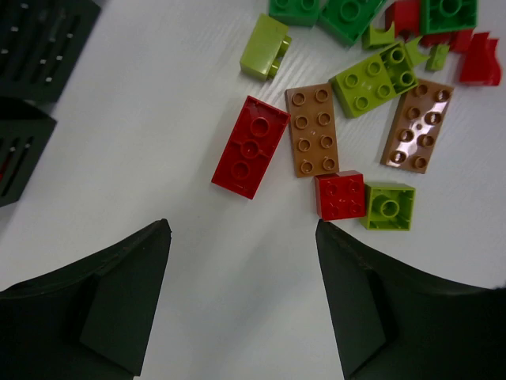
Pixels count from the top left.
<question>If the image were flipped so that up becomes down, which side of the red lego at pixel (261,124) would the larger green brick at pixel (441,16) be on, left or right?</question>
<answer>Right</answer>
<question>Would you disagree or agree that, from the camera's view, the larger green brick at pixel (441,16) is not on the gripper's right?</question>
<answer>Disagree</answer>
